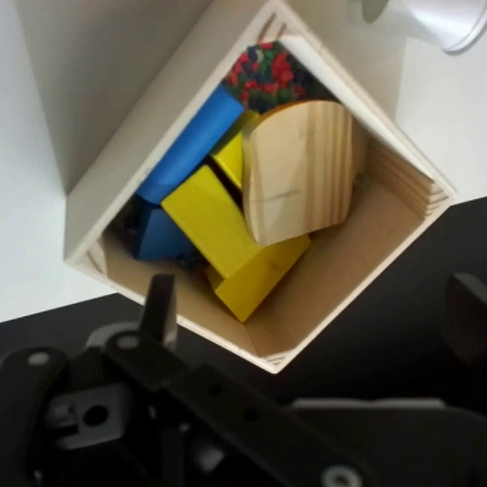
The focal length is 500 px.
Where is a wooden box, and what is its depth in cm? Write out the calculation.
Pixel: (404, 193)
Endpoints: (142, 97), (377, 275)
Size in the image = sqrt((377 - 142)^2 + (275 - 97)^2) = 295 px
True size: about 14.3 cm
Distance from the camera = focal length * true size / size in the image = 500 * 14.3 / 295 = 24.2 cm
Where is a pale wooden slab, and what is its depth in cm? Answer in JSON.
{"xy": [299, 139], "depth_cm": 24.5}
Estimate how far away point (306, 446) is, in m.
0.076
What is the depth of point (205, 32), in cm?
20.8
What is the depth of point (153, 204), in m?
0.238
